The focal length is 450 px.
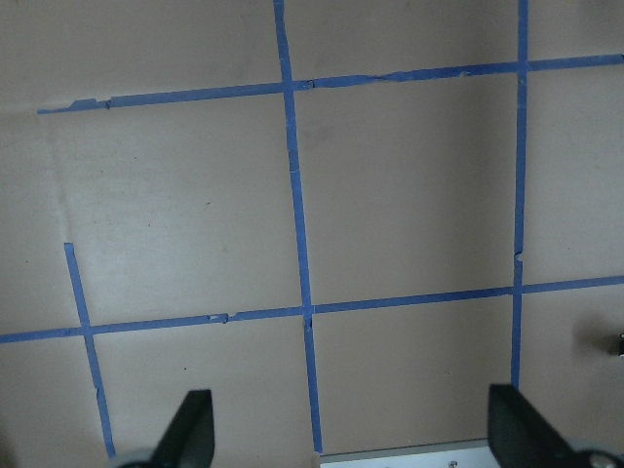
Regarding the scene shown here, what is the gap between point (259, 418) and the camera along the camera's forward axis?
535 millimetres

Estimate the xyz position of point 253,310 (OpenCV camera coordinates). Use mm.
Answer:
(-72, 89, 502)

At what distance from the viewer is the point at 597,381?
21.29 inches

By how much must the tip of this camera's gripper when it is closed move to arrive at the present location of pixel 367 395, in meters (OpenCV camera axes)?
(0.048, 0.134, 0.374)

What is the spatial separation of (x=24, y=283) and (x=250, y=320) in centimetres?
24.4

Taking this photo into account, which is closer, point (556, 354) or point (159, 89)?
point (159, 89)

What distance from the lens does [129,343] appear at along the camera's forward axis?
1.657ft

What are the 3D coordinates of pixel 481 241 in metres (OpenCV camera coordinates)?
(0.179, 0.011, 0.495)

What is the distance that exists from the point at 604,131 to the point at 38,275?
61.9 centimetres

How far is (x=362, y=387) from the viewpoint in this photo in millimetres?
531

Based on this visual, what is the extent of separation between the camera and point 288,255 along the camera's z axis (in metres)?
0.49

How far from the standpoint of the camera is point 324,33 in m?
0.44

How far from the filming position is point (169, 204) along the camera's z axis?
0.47 m

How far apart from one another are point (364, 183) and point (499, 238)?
0.534 ft

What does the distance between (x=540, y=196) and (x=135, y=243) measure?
0.44m

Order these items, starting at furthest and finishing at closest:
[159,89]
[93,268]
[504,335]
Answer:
[504,335], [93,268], [159,89]

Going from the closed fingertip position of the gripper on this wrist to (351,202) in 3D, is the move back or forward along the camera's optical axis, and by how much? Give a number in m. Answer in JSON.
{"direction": "forward", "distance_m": 0.319}

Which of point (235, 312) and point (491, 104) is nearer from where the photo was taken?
point (491, 104)

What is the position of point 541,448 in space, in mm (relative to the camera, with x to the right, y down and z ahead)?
(55, 53, 110)

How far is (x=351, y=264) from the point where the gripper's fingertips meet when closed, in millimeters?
337

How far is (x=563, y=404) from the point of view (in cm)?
54.7

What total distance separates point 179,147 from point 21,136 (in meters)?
0.16

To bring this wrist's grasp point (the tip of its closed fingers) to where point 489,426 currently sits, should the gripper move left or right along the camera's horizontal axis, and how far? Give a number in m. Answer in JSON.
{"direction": "right", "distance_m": 0.044}

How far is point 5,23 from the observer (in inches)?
16.71

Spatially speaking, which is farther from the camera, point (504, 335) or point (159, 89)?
point (504, 335)

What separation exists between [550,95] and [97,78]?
45.5cm

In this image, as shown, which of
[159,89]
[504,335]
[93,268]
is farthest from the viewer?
[504,335]
